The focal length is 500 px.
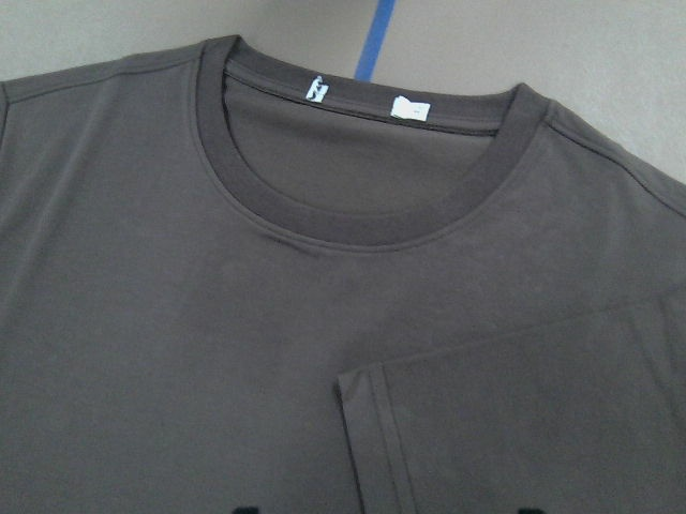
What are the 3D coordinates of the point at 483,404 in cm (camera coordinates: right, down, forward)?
(6.3, 6.7, 22.4)

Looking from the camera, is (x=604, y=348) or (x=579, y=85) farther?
(x=579, y=85)

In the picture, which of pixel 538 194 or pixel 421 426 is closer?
pixel 421 426

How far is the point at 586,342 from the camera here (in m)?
0.229

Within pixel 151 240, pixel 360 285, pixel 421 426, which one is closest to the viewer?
pixel 421 426

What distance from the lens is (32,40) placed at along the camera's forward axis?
0.322 m

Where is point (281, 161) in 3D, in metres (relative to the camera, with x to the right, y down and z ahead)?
(-0.035, -0.053, 0.276)

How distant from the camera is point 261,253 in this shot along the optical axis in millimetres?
260

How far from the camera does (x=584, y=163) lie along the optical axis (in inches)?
10.01

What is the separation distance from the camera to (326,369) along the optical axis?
0.238m

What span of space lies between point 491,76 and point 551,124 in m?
0.043

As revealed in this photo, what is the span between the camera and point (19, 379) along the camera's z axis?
0.252 m

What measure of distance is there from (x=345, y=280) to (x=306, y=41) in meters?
0.151

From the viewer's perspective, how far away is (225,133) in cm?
28.4

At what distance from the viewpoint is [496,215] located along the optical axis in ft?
0.826

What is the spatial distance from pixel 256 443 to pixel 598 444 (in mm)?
152

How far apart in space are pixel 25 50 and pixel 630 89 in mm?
367

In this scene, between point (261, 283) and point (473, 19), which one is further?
point (473, 19)

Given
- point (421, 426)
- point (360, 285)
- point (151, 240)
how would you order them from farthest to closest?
point (151, 240) → point (360, 285) → point (421, 426)

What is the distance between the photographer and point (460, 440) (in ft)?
0.725

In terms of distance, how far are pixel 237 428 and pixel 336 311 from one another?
0.238 ft

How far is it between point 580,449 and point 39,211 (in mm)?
305

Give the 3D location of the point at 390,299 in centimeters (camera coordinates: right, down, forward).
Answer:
(2.3, 2.2, 24.5)
